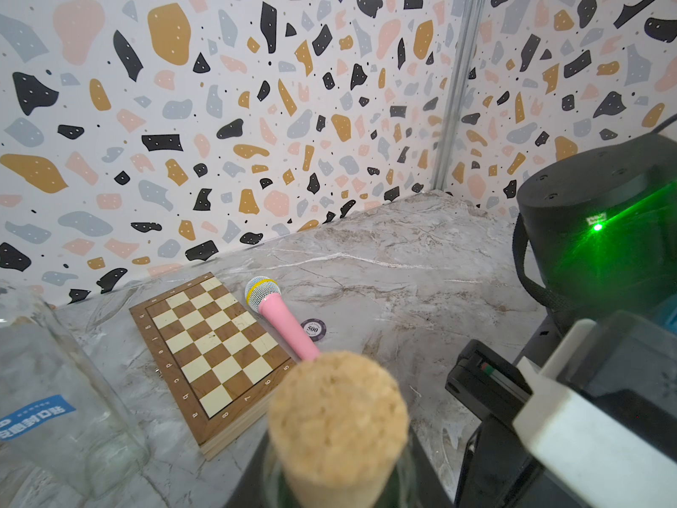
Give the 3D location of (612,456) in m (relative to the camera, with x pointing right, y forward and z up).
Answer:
(0.065, 0.065, -0.045)

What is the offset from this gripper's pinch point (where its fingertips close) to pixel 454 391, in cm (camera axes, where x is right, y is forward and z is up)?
(6.3, 6.1, -1.8)

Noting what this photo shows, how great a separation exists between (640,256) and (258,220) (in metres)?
0.568

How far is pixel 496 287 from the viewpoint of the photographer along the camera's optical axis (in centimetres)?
49.4

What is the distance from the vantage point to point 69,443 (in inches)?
8.23

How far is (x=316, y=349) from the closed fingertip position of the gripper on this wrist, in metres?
0.280

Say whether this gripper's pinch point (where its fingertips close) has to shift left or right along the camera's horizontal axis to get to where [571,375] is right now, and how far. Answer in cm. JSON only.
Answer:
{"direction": "right", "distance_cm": 6.4}

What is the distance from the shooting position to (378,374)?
7.4 centimetres

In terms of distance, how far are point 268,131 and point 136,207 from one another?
252 mm

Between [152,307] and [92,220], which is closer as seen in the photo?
[152,307]

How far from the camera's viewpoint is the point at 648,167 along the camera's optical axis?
0.119 m

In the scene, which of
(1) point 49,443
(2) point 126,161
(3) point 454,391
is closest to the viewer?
(3) point 454,391

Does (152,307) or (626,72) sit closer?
(152,307)

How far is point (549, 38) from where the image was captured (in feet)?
1.859

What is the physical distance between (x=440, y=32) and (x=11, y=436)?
86.2 cm

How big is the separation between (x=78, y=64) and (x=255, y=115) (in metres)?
0.230

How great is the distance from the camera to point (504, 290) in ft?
1.603

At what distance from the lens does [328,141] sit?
61.3 cm

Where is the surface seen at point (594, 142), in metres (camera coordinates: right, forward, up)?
(0.491, 0.547, 0.201)

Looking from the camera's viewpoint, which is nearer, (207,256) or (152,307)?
(152,307)

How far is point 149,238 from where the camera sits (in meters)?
0.500

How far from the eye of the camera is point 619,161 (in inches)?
5.20

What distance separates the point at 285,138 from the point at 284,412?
555 millimetres

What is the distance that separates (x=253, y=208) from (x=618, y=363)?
57.7cm

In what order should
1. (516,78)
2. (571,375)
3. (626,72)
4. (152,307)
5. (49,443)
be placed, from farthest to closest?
1. (516,78)
2. (626,72)
3. (152,307)
4. (49,443)
5. (571,375)

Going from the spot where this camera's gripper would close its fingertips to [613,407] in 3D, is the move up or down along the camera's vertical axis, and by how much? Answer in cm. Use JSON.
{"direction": "up", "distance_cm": 1.8}

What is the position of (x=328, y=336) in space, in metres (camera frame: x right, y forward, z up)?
(-0.014, 0.405, -0.112)
